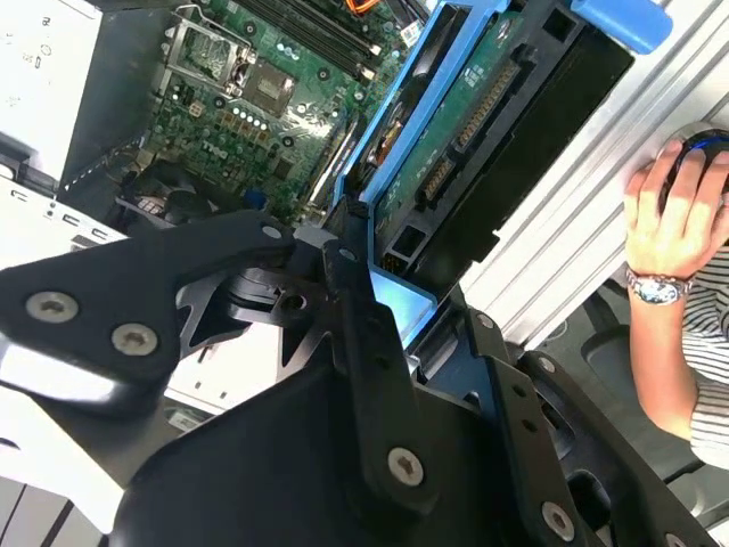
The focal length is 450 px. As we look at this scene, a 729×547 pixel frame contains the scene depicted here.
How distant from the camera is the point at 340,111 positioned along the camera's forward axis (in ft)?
1.439

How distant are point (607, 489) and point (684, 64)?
0.491 m

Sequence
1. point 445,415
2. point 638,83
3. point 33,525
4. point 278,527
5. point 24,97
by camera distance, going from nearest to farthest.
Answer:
point 278,527 < point 445,415 < point 24,97 < point 638,83 < point 33,525

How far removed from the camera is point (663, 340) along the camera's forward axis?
56.6cm

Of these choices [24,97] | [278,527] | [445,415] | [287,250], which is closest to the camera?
[278,527]

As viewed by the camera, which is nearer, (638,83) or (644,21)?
(644,21)

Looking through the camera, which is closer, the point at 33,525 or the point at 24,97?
the point at 24,97

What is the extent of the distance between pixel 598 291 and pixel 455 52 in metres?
0.901

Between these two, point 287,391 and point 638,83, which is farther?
point 638,83

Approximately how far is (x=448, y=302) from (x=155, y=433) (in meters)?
0.091

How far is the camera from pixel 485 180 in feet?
0.382

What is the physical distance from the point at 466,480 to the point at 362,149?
0.159 meters

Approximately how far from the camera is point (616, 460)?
93 mm

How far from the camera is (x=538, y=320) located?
59.6 centimetres

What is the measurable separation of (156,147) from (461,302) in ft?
1.392

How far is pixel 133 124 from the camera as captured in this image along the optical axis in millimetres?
427

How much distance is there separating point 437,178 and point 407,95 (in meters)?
0.074

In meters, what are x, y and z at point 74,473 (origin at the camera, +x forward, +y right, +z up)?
(0.061, -0.039, -0.028)

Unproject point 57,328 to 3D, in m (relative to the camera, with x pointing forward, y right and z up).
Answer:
(0.062, -0.043, -0.008)

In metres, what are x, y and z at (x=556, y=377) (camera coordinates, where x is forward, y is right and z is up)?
(0.114, 0.049, -0.027)

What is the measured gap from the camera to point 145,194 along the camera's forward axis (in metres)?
0.364

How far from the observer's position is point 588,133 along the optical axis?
0.466 m

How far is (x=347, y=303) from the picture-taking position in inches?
3.64
